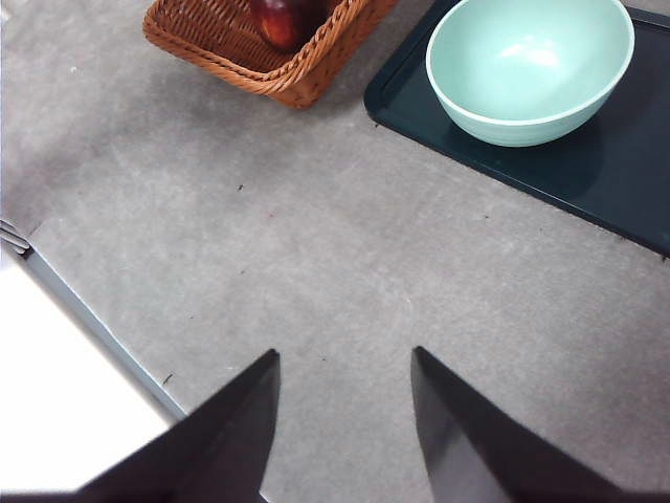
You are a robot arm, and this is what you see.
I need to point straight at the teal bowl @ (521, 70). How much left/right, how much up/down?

132 mm to the right; 69 mm up

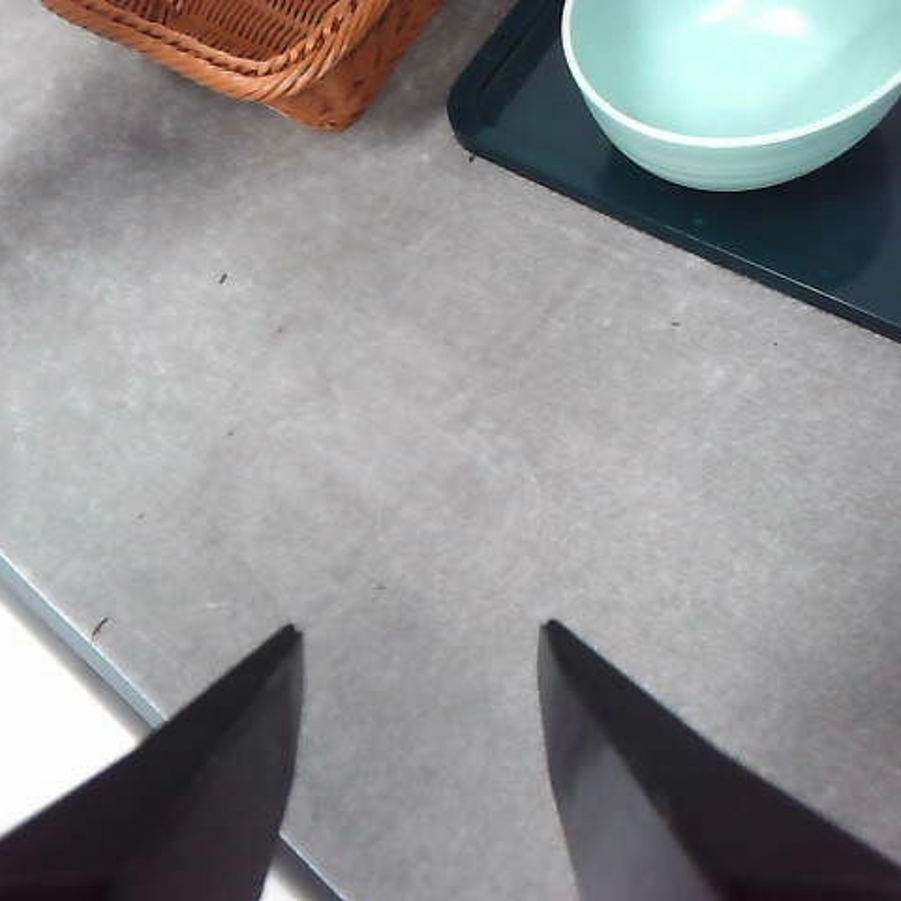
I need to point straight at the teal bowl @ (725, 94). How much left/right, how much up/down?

120 mm to the right; 81 mm up

